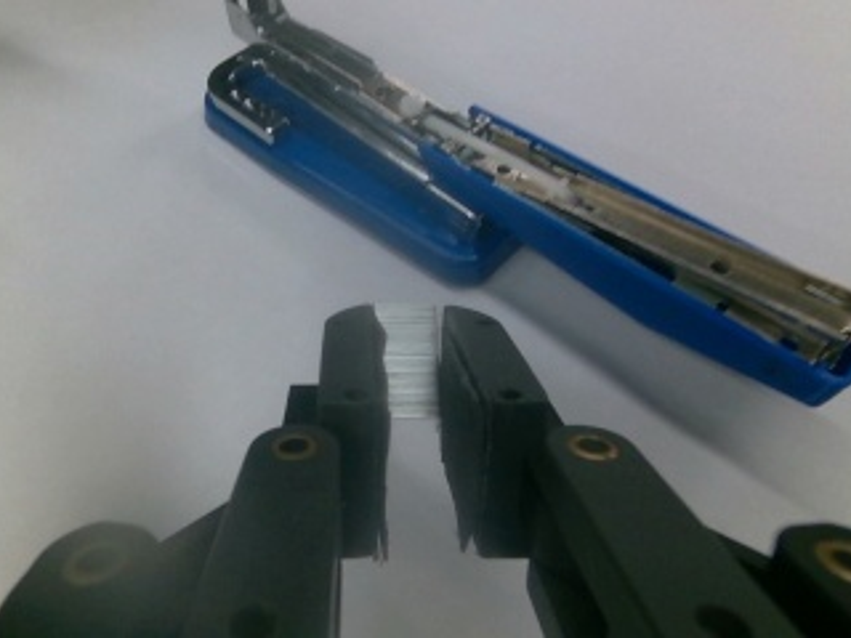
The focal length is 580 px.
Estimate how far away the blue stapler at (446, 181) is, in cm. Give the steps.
Actual size ≈ 21.3 cm
Opposite edges: (218, 66), (850, 385)
Size in the image = √((850 - 218)² + (385 - 66)²) = 708 px
Distance from the camera = focal length × actual size / size in the image = 580 × 21.3 / 708 = 17.4 cm
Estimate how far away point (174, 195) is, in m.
0.206
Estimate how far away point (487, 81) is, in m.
0.228
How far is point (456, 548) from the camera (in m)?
0.136
